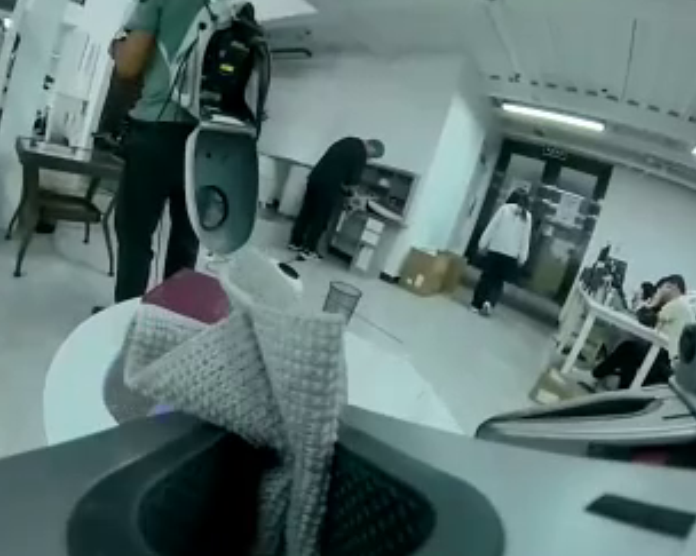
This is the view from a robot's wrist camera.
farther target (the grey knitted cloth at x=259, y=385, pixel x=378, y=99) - pixel x=378, y=99
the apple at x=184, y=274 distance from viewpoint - not in the image
